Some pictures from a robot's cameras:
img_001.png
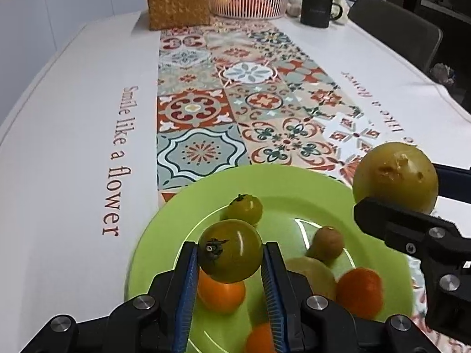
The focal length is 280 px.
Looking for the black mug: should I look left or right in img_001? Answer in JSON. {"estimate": "right"}
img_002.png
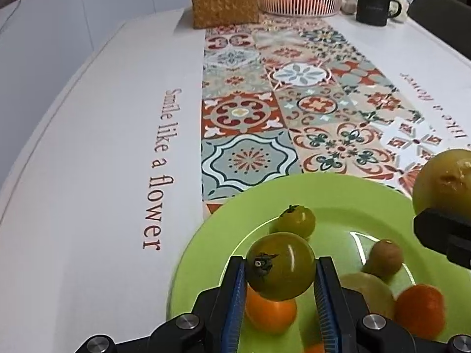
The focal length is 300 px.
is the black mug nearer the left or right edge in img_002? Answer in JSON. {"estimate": "right"}
